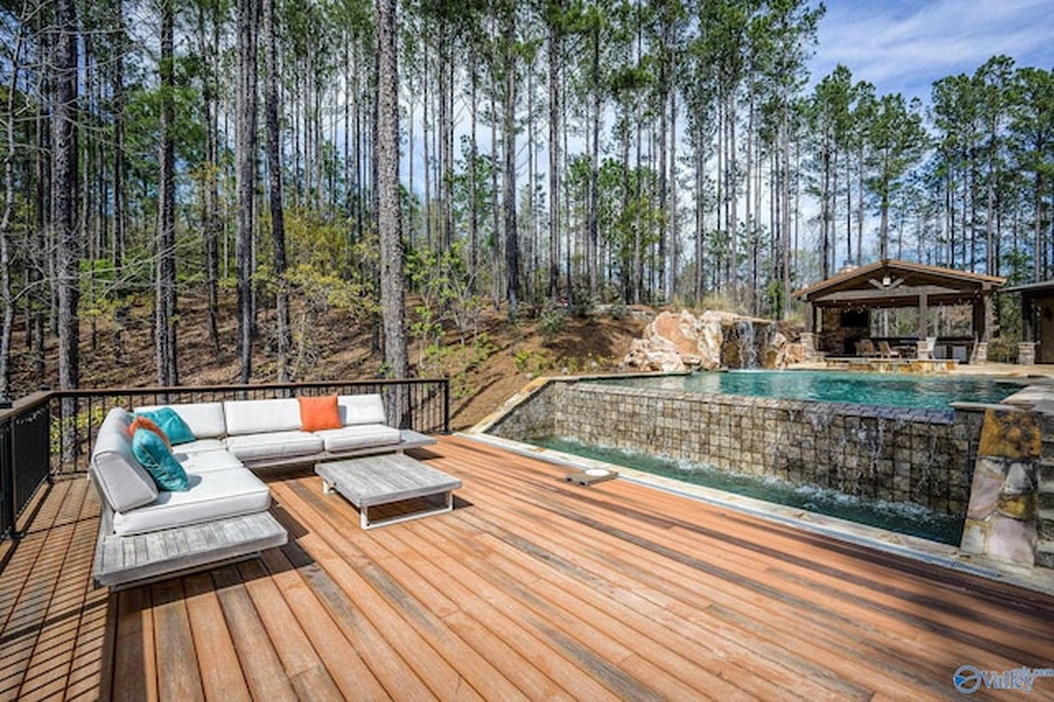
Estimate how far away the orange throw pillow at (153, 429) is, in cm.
327.1
